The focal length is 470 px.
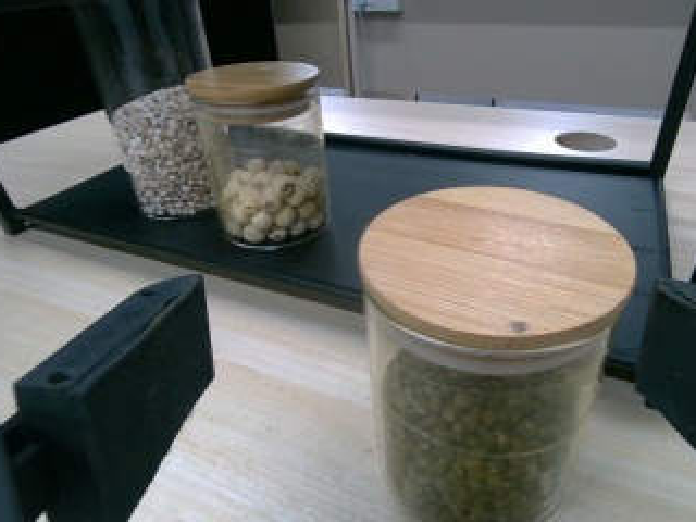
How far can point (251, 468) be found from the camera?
17.3 cm

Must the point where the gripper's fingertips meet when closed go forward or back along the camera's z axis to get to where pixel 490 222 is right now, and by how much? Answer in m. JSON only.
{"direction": "forward", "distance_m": 0.027}

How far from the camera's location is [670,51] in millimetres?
1449

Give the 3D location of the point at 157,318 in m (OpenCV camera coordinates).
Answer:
(-0.029, 0.009, 0.075)

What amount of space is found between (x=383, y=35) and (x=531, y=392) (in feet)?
6.80

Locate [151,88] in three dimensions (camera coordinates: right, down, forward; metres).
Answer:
(-0.115, -0.102, 0.284)

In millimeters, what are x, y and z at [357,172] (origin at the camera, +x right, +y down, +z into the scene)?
(9, -70, 379)

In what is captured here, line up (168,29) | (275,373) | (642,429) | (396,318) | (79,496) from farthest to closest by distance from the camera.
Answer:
(168,29) → (275,373) → (642,429) → (396,318) → (79,496)

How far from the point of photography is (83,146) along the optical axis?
0.51 metres

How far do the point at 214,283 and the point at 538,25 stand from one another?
1.76m

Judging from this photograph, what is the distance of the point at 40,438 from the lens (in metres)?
0.06

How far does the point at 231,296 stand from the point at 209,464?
0.11 meters

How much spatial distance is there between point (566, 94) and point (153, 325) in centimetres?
192.4

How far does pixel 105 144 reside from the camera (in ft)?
1.67

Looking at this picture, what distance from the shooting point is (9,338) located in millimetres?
250

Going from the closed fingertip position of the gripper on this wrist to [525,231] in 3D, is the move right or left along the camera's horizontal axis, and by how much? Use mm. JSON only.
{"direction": "right", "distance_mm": 35}

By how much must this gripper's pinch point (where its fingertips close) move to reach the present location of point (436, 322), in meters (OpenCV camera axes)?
(0.003, 0.007, -0.009)

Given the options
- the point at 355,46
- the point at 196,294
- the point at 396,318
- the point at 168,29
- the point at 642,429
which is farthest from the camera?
the point at 355,46

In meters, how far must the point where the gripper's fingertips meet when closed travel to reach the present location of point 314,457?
0.09

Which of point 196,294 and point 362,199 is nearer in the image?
point 196,294

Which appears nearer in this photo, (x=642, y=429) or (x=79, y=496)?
(x=79, y=496)

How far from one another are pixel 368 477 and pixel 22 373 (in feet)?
0.56

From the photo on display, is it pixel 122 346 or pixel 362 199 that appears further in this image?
pixel 362 199

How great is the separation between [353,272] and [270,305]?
4.7 centimetres

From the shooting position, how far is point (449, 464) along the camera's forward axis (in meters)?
0.12

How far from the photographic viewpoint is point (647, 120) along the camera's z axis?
477 mm

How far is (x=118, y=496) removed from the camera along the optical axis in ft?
0.22
